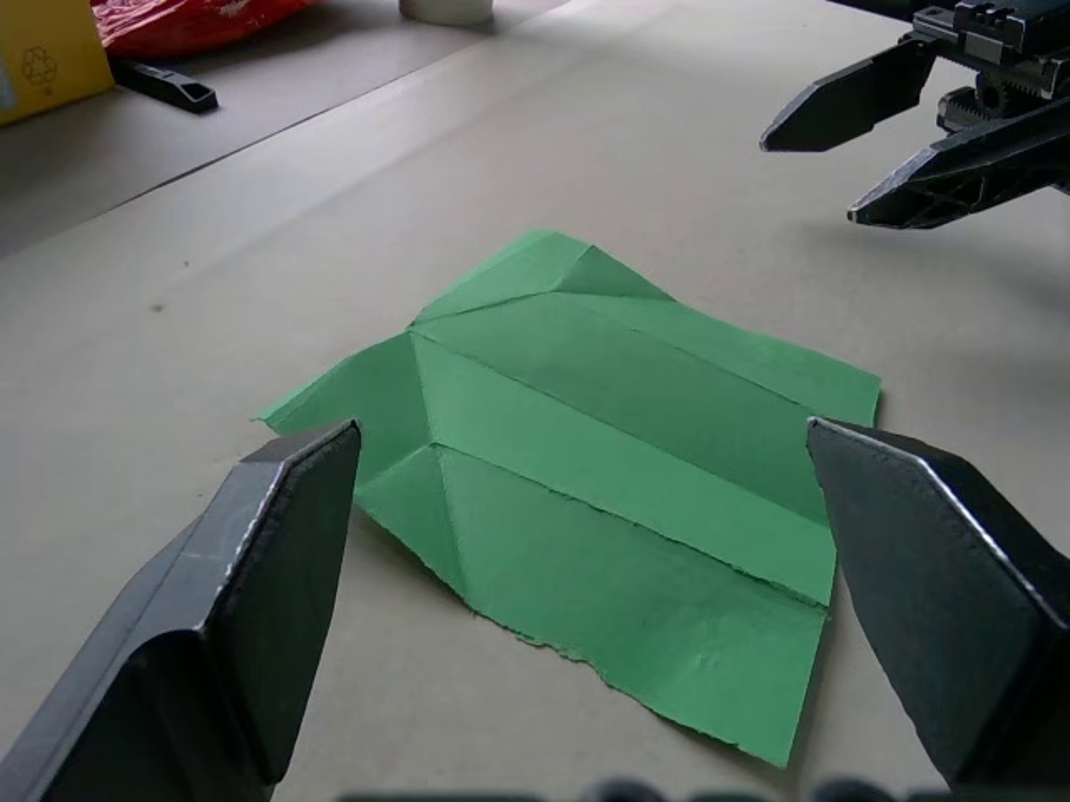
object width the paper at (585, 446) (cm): 15.4
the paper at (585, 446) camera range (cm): 19.6
